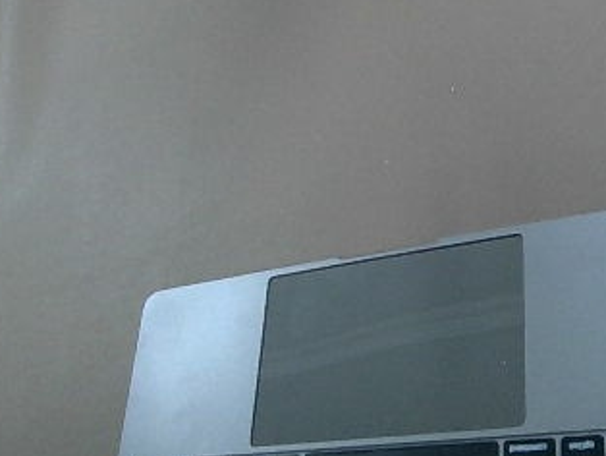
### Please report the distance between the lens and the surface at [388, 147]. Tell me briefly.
The surface at [388, 147] lies at roughly 45.5 cm from the camera.

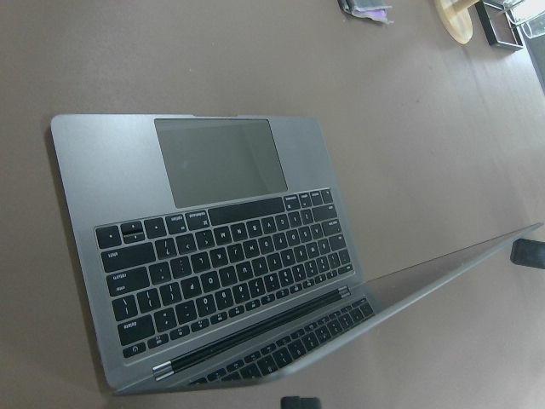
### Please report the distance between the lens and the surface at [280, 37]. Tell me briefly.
The surface at [280, 37] lies at roughly 50.5 cm from the camera.

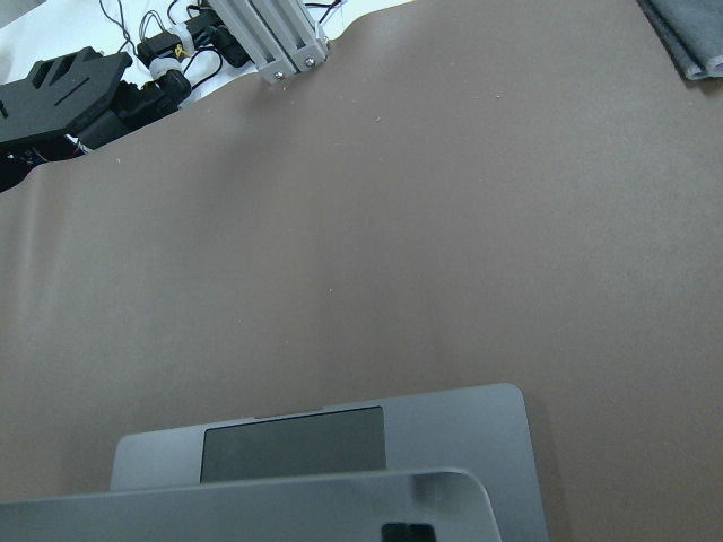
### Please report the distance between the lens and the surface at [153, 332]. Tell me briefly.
The surface at [153, 332] lies at roughly 44.4 cm from the camera.

